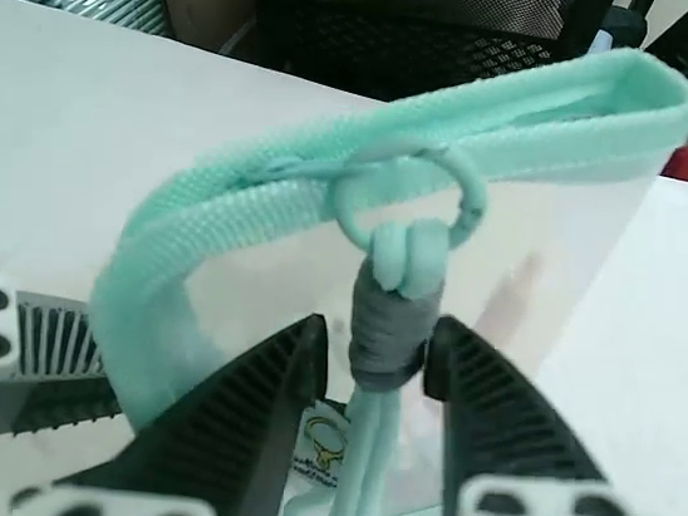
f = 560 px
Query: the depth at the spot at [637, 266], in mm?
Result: 379 millimeters
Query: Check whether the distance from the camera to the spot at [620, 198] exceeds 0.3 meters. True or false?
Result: true
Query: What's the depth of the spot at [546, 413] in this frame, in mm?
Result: 94 millimeters
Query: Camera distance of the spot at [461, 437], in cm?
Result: 9.0 centimeters
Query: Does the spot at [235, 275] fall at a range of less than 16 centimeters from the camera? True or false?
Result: false
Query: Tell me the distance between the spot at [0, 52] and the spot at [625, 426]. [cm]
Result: 50.9 centimeters
